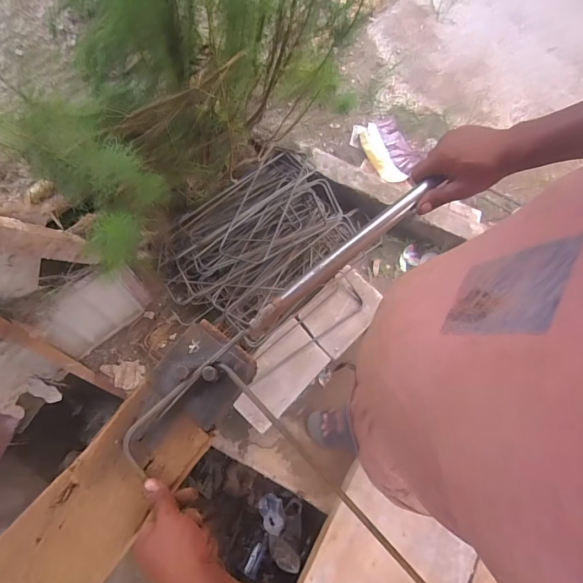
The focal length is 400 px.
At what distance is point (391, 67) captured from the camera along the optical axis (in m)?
1.662

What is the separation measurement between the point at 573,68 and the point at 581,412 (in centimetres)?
193.6

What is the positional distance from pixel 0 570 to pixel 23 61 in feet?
3.540

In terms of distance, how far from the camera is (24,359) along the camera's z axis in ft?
3.496

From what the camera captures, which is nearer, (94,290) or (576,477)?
(576,477)

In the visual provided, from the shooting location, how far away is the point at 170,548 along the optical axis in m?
0.361

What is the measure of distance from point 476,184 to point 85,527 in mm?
589

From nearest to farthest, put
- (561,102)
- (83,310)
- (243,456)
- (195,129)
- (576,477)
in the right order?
(576,477) < (195,129) < (83,310) < (243,456) < (561,102)

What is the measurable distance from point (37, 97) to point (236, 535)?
1752 mm

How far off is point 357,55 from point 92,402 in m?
1.858

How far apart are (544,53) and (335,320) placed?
1.375 m

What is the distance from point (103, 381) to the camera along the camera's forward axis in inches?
50.61

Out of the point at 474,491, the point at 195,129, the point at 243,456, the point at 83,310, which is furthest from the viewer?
the point at 243,456

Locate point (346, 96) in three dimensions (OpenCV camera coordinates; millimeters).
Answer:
(212, -764, 1580)

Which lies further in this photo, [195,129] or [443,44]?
[443,44]

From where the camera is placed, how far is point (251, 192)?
4.456 ft

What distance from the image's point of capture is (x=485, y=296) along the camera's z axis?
29.9 cm

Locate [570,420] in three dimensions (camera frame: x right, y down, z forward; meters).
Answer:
(0.134, 0.063, 0.197)

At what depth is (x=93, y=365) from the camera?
1.266 m

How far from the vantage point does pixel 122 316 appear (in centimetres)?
127.4

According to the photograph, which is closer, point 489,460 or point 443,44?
point 489,460

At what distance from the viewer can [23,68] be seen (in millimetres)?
963

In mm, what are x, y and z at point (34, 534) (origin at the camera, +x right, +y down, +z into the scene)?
(-277, 262, 412)
